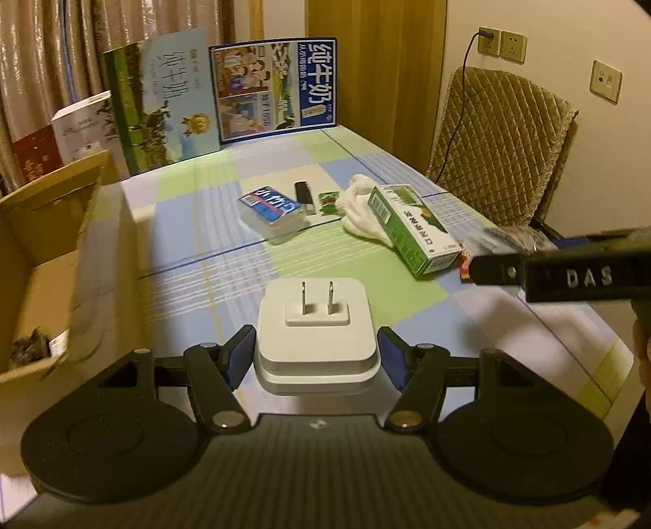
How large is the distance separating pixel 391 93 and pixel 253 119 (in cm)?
47.0

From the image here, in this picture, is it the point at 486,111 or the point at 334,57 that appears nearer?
the point at 334,57

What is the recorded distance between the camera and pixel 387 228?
13.38 inches

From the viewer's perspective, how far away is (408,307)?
28.9cm

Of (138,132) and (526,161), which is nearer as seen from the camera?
(138,132)

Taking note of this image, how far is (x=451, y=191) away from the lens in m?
0.914

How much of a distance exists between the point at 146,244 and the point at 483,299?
423mm

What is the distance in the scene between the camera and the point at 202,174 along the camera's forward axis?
0.520 metres

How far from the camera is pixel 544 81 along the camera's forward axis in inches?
21.24

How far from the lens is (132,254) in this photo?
322 mm

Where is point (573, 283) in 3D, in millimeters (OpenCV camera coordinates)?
(113, 11, 99)

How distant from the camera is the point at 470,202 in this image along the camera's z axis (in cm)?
85.6

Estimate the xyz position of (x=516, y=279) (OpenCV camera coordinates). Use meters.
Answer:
(0.100, 0.011, 0.129)

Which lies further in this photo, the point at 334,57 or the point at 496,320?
the point at 334,57

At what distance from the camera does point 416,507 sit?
35 millimetres

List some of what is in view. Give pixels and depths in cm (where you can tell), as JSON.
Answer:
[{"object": "table", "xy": [509, 322], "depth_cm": 26.4}, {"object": "small green sweet", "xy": [328, 202], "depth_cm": 41.3}, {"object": "open cardboard box", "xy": [45, 228]}, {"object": "white cloth", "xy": [362, 216], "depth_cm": 35.5}, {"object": "white plug adapter", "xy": [315, 326], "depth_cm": 13.7}, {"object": "blue-labelled tissue pack", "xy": [273, 208], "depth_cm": 36.9}]

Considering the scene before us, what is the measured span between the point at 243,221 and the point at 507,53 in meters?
0.867

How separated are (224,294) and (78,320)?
7.37 inches
